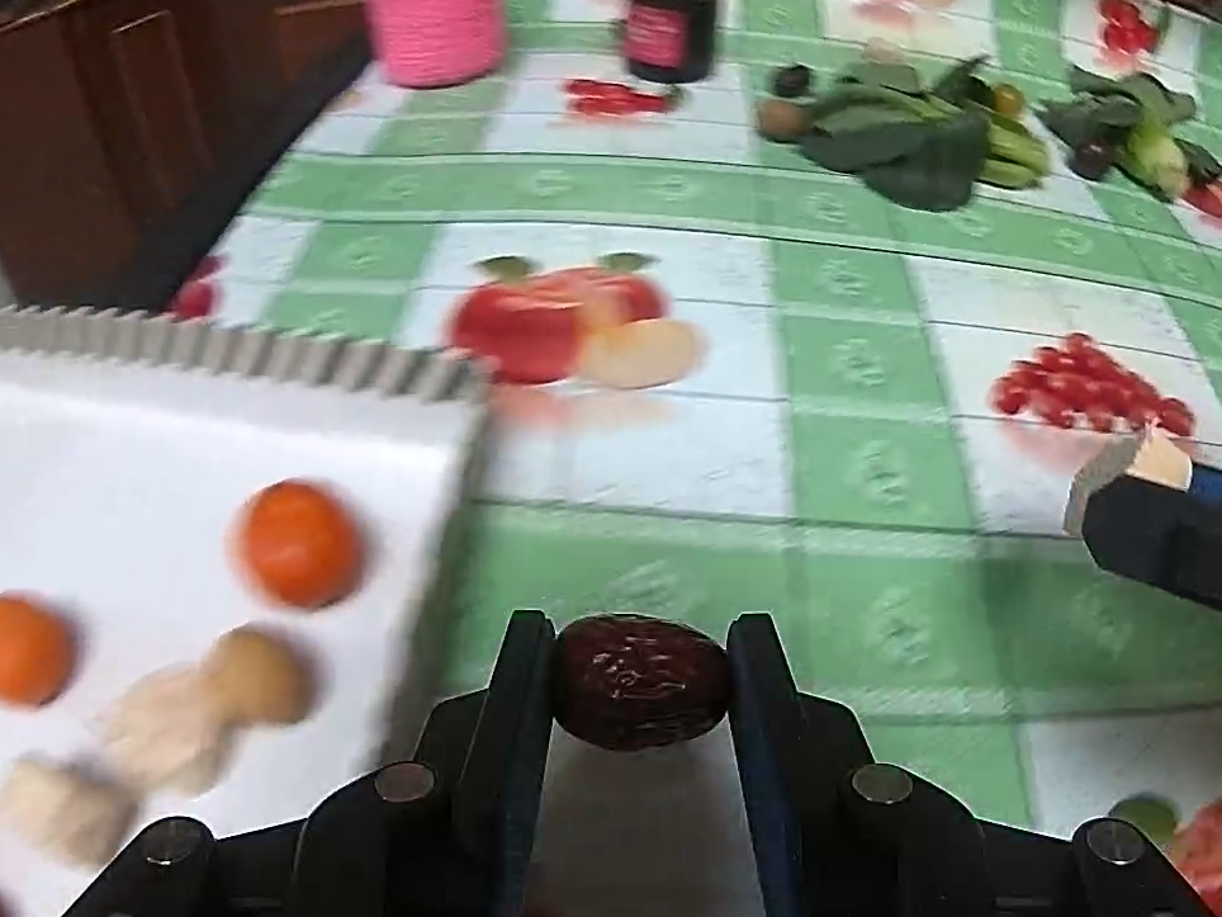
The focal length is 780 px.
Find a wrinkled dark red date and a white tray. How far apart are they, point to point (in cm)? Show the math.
Wrinkled dark red date: pixel (642, 689), depth: about 10.9 cm
White tray: pixel (141, 486), depth: about 20.5 cm
Gap in the image plane: about 15.5 cm
Depth gap = 20.5 - 10.9 = 9.6 cm
Straight-line distance = sqrt(gap in the image plane^2 + depth gap^2) = sqrt(15.5^2 + 9.6^2) = 18.2 cm
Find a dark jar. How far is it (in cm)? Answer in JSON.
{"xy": [669, 29], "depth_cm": 39.0}
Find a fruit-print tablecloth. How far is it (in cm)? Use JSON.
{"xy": [851, 283], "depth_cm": 29.5}
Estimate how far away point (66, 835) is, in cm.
11.9
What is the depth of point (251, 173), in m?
0.336
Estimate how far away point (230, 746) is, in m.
0.159
